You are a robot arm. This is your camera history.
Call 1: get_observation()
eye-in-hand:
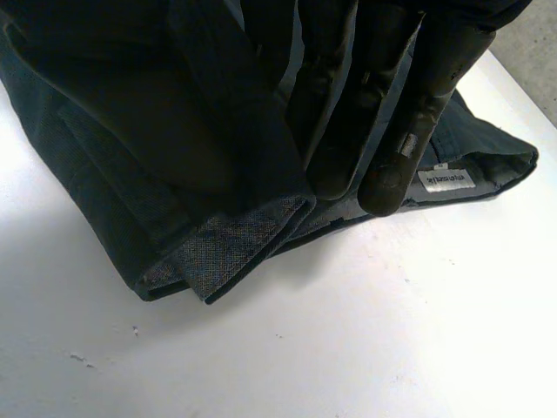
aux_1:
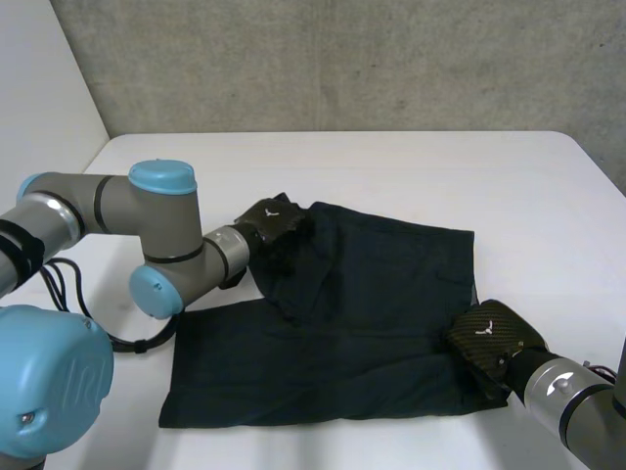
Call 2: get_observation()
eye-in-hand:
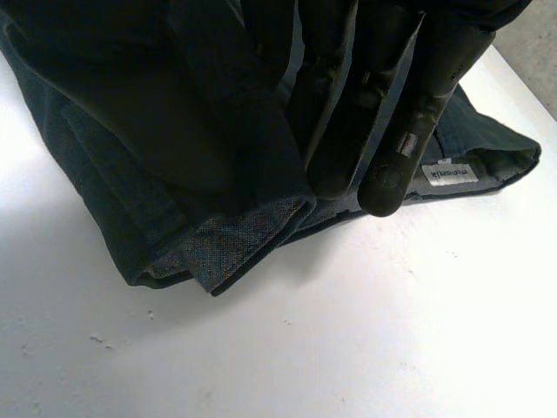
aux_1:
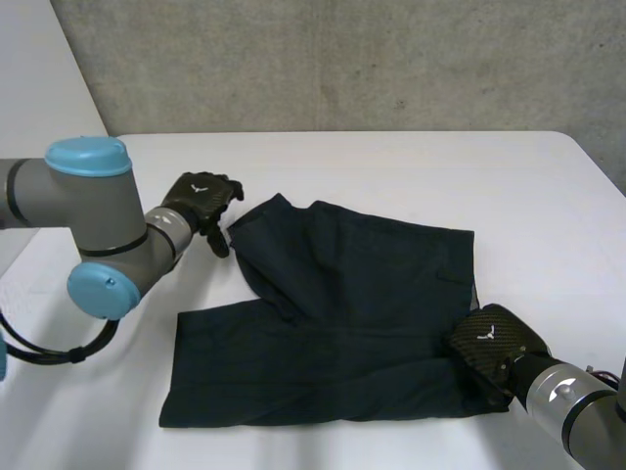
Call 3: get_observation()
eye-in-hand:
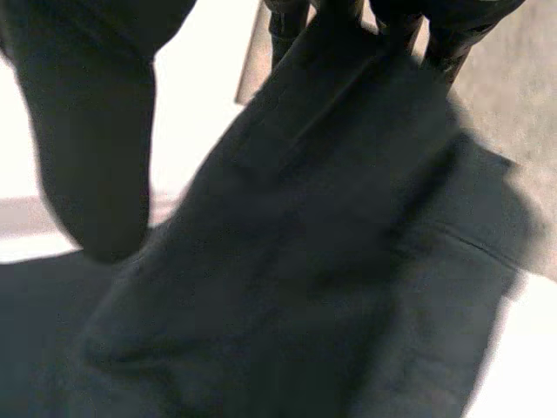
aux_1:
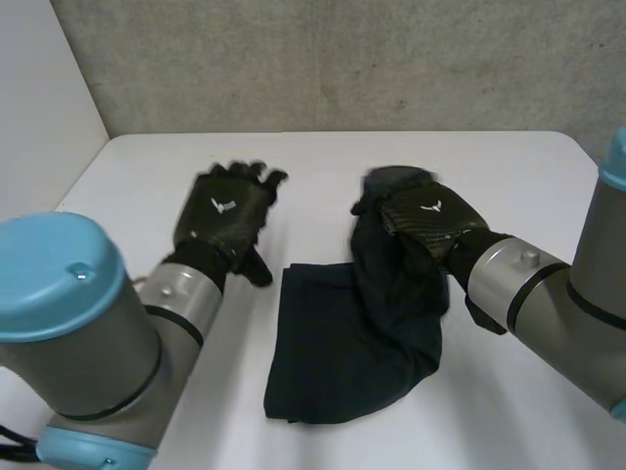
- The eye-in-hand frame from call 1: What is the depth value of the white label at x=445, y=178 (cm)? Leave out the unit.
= 25
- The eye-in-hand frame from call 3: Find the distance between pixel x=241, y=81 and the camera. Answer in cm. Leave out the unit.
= 97
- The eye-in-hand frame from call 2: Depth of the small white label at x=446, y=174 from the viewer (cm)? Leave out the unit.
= 26
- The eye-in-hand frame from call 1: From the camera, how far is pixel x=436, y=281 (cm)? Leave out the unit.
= 21
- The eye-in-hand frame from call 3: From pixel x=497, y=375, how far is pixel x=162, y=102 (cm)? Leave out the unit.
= 79
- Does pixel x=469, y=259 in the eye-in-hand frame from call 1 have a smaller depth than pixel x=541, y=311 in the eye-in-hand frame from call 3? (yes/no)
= Yes.
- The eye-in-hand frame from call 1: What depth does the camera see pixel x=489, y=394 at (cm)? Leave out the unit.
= 18
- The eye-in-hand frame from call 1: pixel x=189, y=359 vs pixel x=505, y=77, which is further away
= pixel x=505, y=77
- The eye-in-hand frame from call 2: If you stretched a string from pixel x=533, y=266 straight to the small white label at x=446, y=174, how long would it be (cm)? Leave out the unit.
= 10
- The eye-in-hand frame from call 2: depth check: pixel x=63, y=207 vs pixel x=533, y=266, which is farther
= pixel x=533, y=266
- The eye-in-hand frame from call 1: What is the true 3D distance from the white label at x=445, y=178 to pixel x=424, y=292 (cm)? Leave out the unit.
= 10
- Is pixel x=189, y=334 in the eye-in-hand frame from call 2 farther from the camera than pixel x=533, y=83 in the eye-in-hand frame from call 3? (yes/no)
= No.
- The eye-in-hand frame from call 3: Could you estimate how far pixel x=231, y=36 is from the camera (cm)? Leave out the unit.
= 87
